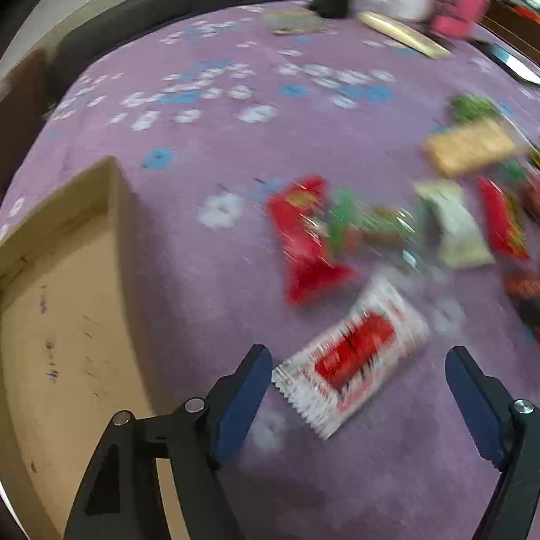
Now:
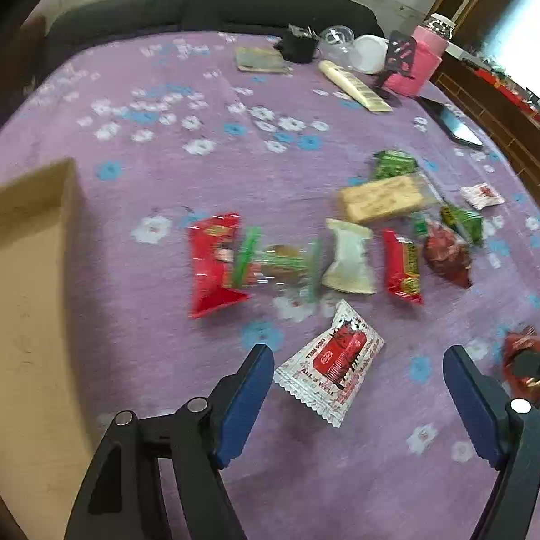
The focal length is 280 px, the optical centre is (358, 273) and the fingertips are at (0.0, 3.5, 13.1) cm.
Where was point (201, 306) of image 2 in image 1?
[297, 288]
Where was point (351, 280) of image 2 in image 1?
[458, 239]
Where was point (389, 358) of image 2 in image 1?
[508, 321]
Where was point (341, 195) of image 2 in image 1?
[430, 146]
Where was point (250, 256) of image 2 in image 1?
[346, 223]
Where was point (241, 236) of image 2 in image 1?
[329, 202]
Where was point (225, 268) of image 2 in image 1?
[319, 240]
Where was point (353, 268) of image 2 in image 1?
[457, 226]
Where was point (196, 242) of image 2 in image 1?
[277, 216]
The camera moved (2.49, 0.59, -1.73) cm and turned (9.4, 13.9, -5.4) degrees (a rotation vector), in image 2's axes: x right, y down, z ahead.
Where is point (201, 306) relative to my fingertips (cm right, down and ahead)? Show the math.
In image 1: (297, 288)
Lens distortion: too large to triangulate
Depth by eye ≈ 13.0 cm
Right of the camera ≈ -8.2 cm
Down from the camera ≈ 1.7 cm
Offset = (right, down, depth) − fingertips = (-8.2, 1.7, 13.0) − (0.0, 3.5, 13.1) = (-8.2, -1.8, -0.1) cm
Would closing now pinch that exact spot? no
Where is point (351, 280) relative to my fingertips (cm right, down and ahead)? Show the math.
In image 1: (458, 239)
Lens distortion: too large to triangulate
Depth by eye ≈ 17.4 cm
Right of the camera = (x − centre x) × depth ÷ focal length = (351 − 358) × 17.4 ÷ 280 = -0.4 cm
Down from the camera = (y − centre y) × depth ÷ focal length = (280 − 273) × 17.4 ÷ 280 = 0.4 cm
Offset = (right, down, depth) − fingertips = (-0.4, 0.4, 17.4) − (0.0, 3.5, 13.1) = (-0.4, -3.1, 4.3) cm
Would closing now pinch that exact spot? no
